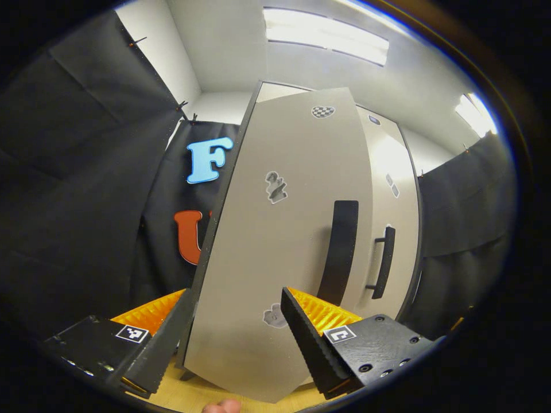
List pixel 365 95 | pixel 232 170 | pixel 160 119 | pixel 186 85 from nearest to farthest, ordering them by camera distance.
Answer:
pixel 232 170 → pixel 160 119 → pixel 186 85 → pixel 365 95

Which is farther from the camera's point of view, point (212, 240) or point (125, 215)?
point (125, 215)

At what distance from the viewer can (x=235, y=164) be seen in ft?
1.120

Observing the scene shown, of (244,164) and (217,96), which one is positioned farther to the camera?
(217,96)

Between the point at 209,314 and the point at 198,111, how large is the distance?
195.6cm

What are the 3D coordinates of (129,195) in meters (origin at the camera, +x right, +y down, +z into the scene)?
(-0.625, -0.057, 0.609)

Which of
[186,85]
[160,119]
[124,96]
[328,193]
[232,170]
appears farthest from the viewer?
[186,85]

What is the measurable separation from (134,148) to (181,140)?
336mm

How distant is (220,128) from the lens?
0.969 meters

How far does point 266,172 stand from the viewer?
31.9 centimetres

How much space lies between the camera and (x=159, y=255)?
72.5 cm

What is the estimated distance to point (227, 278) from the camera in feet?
0.852

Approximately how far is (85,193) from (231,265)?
62.1cm

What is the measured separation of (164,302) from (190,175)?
2.874 feet

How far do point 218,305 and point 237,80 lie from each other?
7.136ft

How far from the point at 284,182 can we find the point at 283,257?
0.137m

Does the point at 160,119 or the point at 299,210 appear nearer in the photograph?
the point at 299,210

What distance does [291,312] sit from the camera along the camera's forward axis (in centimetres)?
11.7

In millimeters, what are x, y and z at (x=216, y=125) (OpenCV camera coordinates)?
(-337, -562, 973)

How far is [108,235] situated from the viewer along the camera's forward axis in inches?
19.40

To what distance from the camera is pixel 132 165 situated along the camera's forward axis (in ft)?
1.986

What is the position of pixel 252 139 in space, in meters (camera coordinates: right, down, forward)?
(-0.042, -0.161, 0.359)

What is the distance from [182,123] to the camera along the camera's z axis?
92.3 cm
